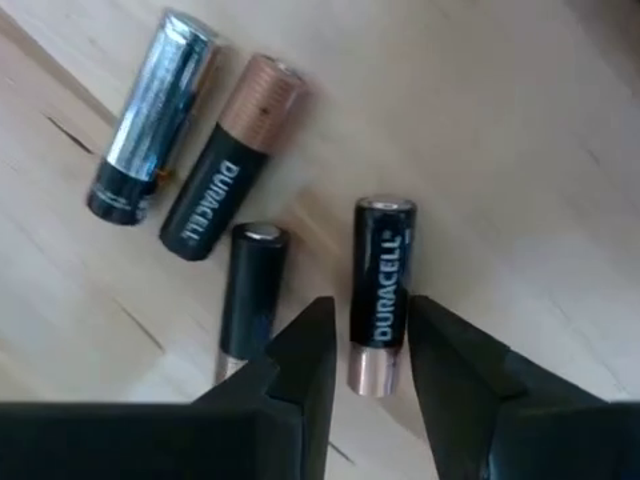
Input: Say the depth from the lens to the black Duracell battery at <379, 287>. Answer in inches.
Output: 3.8 inches
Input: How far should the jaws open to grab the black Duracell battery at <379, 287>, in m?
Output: 0.012 meters
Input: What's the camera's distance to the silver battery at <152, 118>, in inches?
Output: 3.5 inches
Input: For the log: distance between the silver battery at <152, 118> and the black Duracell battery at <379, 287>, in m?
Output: 0.059 meters
